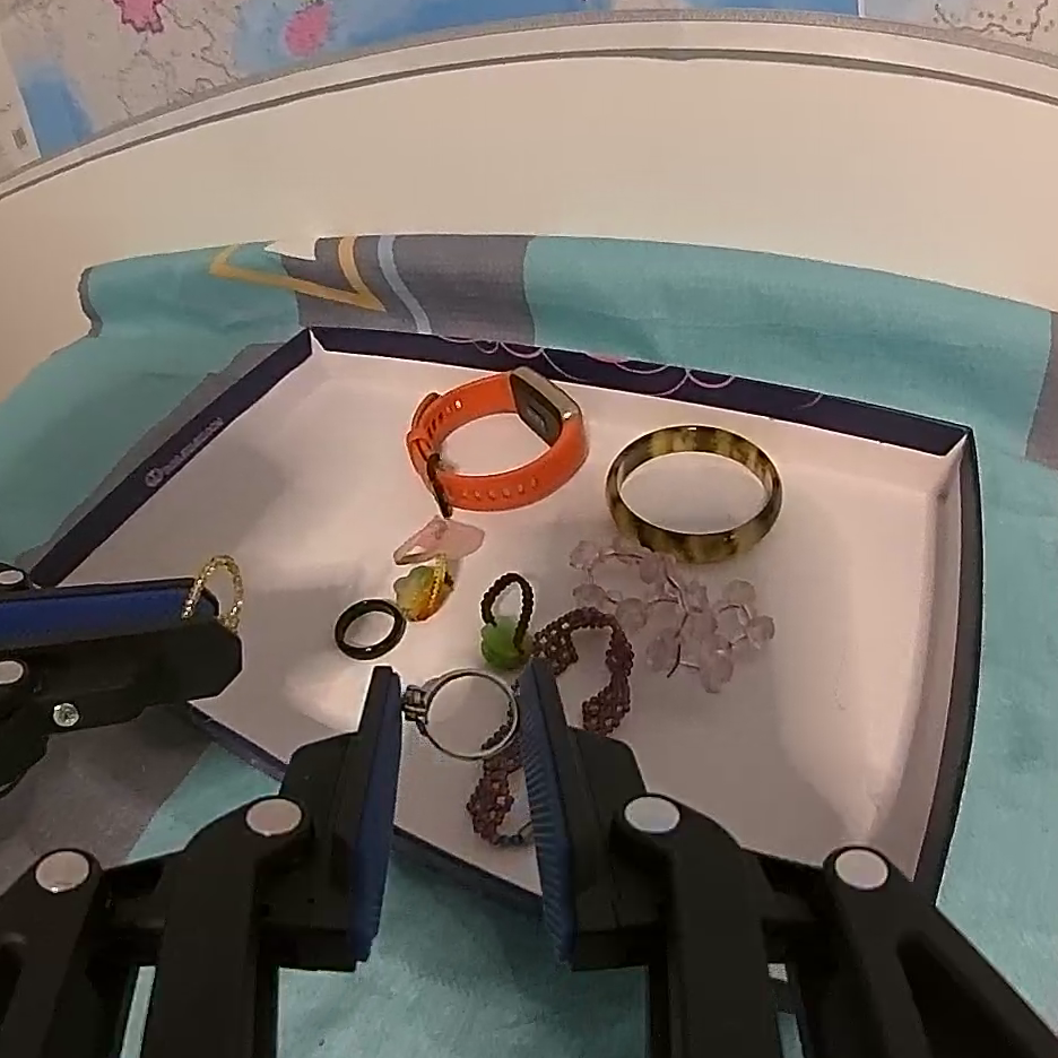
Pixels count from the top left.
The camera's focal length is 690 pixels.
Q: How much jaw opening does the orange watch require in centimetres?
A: 6.3 centimeters
